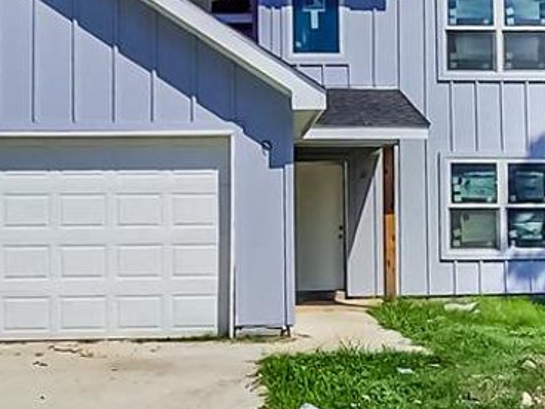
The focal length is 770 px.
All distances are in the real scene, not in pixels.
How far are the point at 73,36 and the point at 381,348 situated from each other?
445 cm

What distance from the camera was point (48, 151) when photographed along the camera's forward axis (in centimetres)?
807

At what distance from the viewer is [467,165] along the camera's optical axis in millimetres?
11545

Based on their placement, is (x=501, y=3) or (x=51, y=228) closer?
(x=51, y=228)

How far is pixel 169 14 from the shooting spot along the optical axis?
7.88 metres

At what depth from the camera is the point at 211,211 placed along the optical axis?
8184mm

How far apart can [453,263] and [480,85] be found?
2.73 metres

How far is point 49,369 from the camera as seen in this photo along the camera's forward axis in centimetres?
669

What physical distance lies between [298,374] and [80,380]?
179 centimetres

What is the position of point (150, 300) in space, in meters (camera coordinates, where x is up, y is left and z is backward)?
(-1.01, 1.29, -8.10)

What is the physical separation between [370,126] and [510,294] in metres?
3.67

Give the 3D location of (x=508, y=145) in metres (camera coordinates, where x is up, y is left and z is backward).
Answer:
(0.89, -3.57, -11.58)

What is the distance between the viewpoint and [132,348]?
7.61m

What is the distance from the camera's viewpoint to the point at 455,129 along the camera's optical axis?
37.9 ft

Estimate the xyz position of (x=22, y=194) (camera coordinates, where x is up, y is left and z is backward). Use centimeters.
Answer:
(10, 261, -805)

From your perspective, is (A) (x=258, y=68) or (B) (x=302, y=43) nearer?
(A) (x=258, y=68)

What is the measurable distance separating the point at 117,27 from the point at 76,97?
0.85 meters

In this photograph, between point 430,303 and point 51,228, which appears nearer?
point 51,228

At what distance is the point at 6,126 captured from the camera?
7.93m

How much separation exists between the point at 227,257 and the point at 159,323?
39.4 inches

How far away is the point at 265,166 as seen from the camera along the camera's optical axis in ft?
26.7
